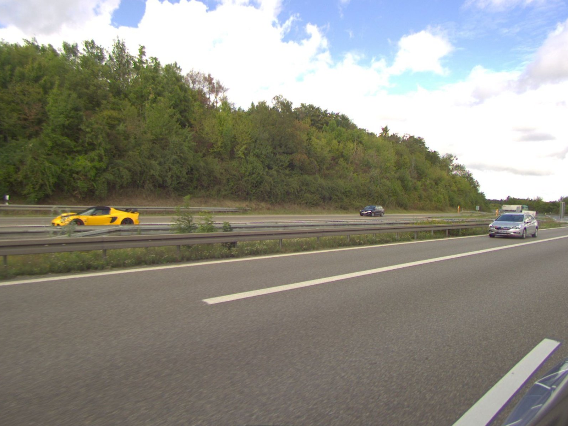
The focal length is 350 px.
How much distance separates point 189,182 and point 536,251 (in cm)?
3023

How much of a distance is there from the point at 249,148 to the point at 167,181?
15.1 metres

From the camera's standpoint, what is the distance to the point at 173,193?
35.1 m

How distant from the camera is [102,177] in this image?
92.4ft

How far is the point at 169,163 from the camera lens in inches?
1385

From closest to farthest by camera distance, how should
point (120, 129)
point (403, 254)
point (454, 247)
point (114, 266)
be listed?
point (114, 266) < point (403, 254) < point (454, 247) < point (120, 129)

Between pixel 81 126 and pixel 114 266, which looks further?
pixel 81 126

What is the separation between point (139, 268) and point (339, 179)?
172ft

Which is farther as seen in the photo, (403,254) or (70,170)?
(70,170)

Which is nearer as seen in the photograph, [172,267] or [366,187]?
[172,267]

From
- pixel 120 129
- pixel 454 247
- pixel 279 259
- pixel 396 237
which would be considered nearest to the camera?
pixel 279 259

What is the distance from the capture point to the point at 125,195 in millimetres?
31132

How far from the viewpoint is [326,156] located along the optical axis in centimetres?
6155

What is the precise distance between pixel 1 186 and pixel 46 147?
16.4ft

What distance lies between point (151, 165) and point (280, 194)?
18.3 meters

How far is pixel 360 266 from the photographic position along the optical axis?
925cm

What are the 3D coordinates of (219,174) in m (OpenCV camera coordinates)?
(-7.24, -4.13, 38.86)

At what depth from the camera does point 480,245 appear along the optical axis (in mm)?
15856

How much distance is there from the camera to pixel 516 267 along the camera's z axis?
9.72m

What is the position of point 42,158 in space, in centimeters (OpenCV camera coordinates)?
(-1813, -395, 2538)

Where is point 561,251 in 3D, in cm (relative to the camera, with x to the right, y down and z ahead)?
(1049, 139, 1402)

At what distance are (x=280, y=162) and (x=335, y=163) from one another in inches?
765

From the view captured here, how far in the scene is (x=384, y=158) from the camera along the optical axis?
7995 centimetres
